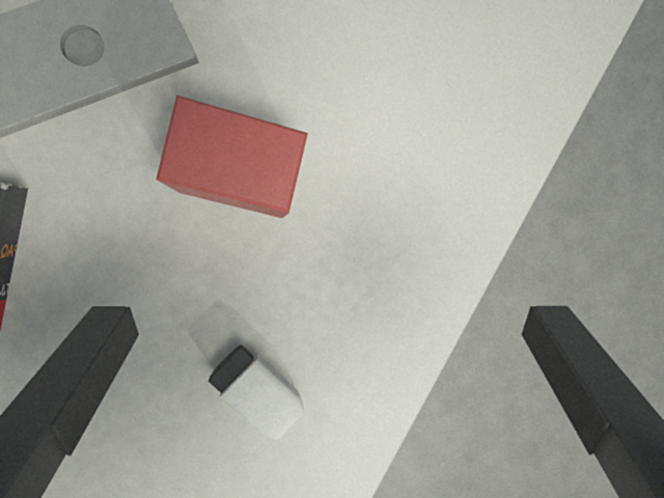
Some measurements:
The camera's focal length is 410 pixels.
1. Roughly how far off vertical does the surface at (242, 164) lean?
90°.
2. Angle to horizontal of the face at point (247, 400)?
0°.
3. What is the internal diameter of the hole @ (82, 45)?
2 centimeters.
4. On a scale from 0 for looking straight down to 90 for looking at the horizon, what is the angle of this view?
10°.
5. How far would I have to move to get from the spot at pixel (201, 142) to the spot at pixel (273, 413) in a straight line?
13 centimeters.
